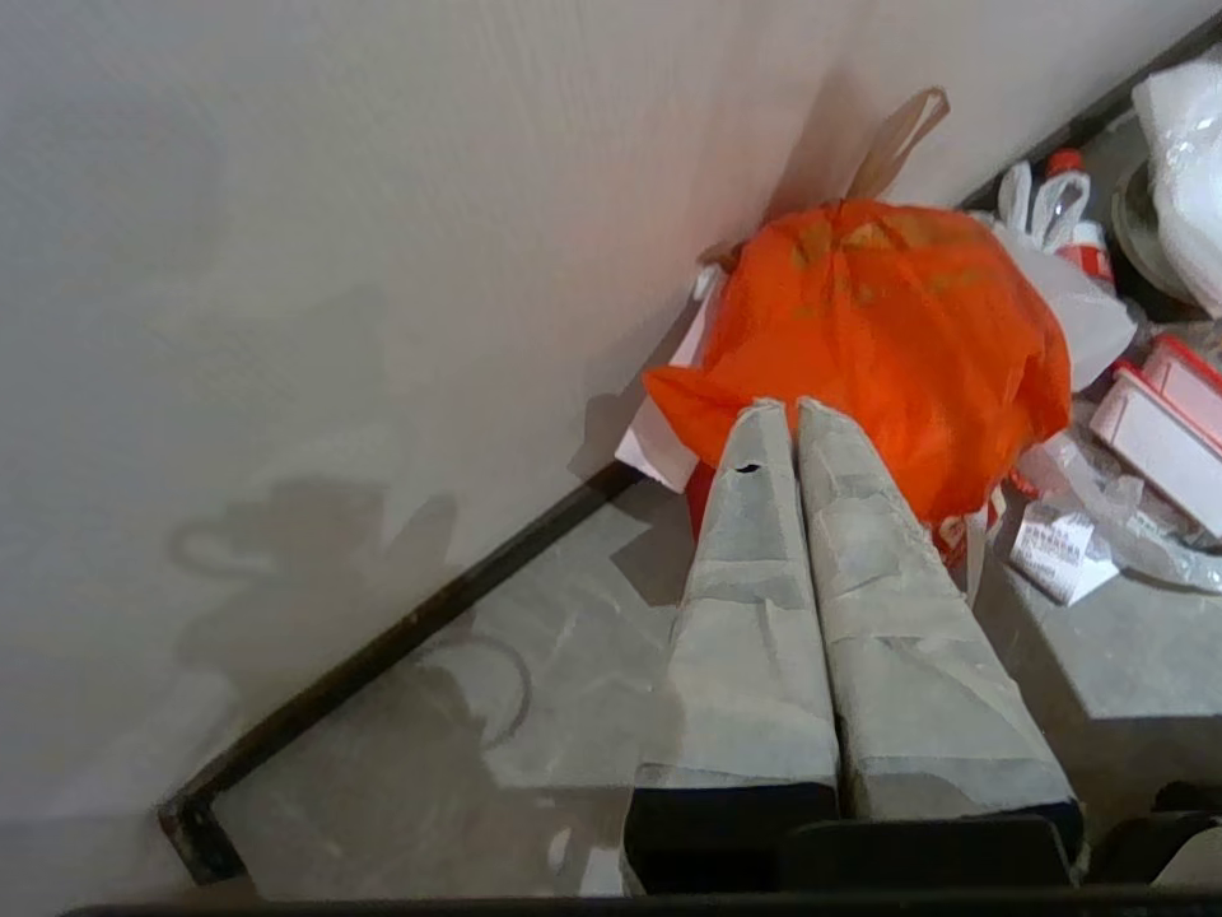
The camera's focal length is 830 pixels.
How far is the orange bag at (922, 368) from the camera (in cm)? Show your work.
Real span ≈ 19.7 cm
Edge pixels: (767, 225), (1017, 455)
Apparent span = √((1017 - 767)² + (455 - 225)²) = 340 px
Depth = focal length × real span / apparent span = 830 × 19.7 / 340 = 48.1 cm
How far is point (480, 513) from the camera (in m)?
0.607
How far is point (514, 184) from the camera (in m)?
0.359
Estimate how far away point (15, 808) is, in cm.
49.9
